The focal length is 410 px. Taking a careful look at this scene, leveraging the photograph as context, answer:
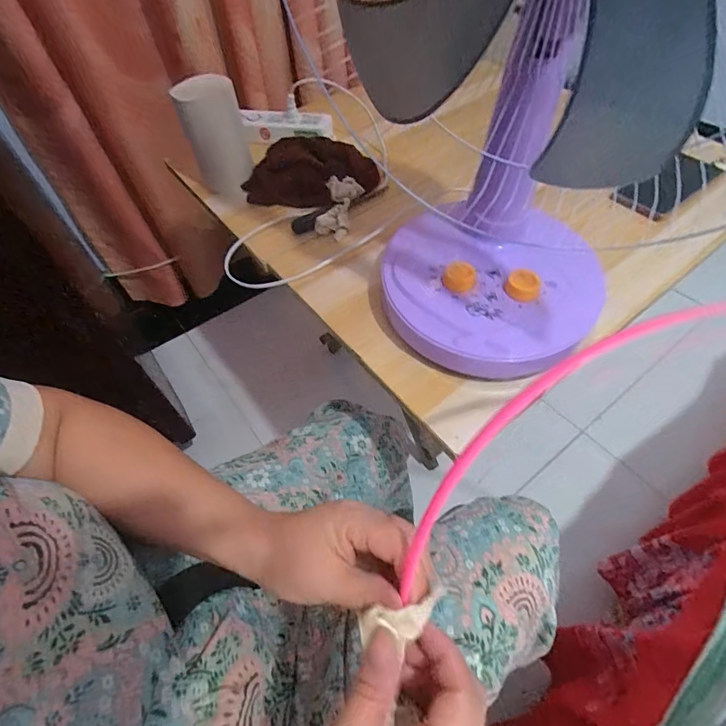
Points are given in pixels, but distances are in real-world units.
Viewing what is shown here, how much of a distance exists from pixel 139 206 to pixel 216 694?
0.996 metres

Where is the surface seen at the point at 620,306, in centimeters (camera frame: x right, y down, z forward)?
(27.9, -6.2, 44.3)

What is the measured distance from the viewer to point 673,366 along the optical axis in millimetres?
1041

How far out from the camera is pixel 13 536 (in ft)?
0.684

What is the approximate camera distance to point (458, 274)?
1.359 ft

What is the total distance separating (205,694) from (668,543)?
0.647m

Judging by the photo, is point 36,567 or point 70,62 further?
point 70,62

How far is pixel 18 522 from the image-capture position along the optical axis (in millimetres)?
212

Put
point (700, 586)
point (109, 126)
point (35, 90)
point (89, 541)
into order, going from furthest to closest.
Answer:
point (109, 126) → point (35, 90) → point (700, 586) → point (89, 541)

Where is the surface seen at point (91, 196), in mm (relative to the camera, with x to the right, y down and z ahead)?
(-615, -377, 922)

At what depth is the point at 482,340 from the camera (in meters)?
0.381

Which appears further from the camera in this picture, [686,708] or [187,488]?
[686,708]

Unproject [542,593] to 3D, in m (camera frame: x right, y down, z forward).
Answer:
(0.152, 0.196, 0.346)

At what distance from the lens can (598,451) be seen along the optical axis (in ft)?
2.986

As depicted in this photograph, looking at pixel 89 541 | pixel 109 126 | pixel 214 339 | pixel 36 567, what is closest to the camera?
pixel 36 567

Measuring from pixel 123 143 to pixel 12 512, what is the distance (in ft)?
2.880

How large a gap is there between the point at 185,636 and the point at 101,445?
151mm

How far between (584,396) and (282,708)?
0.898 m

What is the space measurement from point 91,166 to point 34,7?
0.255m

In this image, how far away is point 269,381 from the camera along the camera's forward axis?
3.810ft

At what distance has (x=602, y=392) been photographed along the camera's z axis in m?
0.974

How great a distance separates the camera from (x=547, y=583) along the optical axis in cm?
35.7

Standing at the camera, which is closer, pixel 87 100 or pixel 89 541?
pixel 89 541
